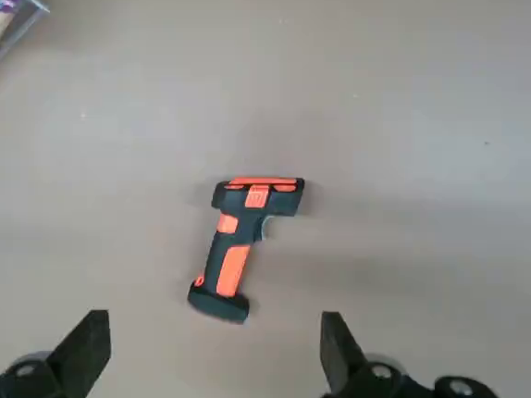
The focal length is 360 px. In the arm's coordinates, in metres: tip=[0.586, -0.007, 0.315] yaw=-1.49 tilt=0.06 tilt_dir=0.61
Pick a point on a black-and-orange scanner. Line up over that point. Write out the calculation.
Black-and-orange scanner: at (246, 202)
Spot straight below the gripper: (240, 225)
Error right in the image ≈ 0.007 m
Error up in the image ≈ 0.029 m
Image right, in the arm's axes = (cos(yaw), sin(yaw)) = (cos(-1.49), sin(-1.49)) = (0.081, -0.997)
Image up, in the arm's axes = (-sin(yaw), cos(yaw)) = (0.997, 0.081)
Move = error right × image right + error up × image up = 0.007 × (0.081, -0.997) + 0.029 × (0.997, 0.081) = (0.029, -0.005) m
New position = tip + move = (0.586, -0.007) + (0.029, -0.005) = (0.615, -0.012) m
Distance to move = √(0.029² + (-0.005)²) = 0.029 m
Lined up to begin with (within 0.02 m)? 0.029 ≥ 0.02, so no
